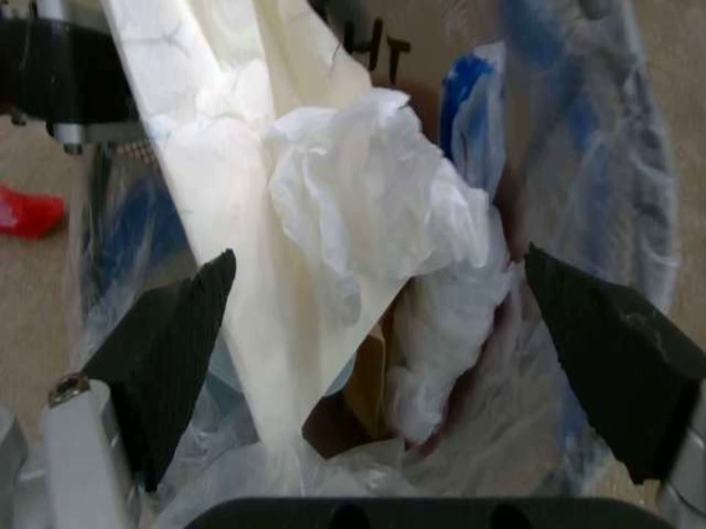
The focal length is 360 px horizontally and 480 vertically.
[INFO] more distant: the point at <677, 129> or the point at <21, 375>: The point at <677, 129>
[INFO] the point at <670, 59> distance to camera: 0.748 m
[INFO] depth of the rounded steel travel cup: No rounded steel travel cup in this image
